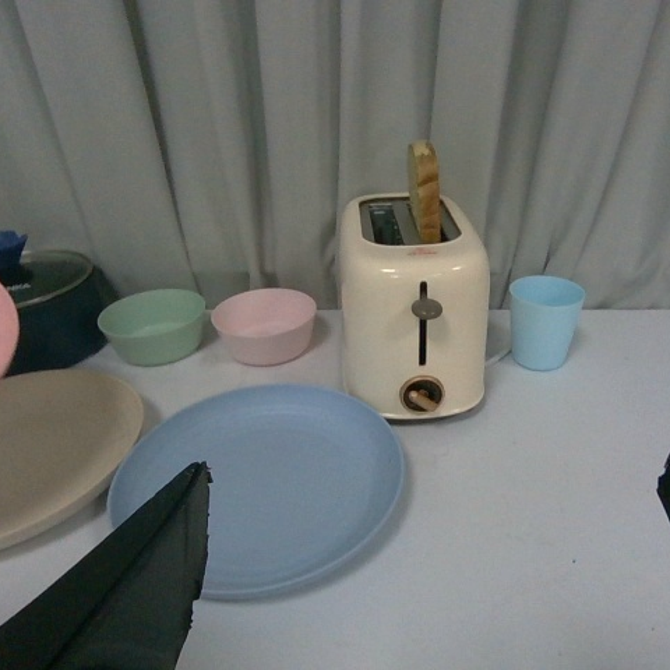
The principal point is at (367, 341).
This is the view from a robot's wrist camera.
What are the camera-frame x, y, z coordinates of the light blue cup, in centimeters? The axes are x forward, y left, z up. -> (55.9, -17.8, 2.0)
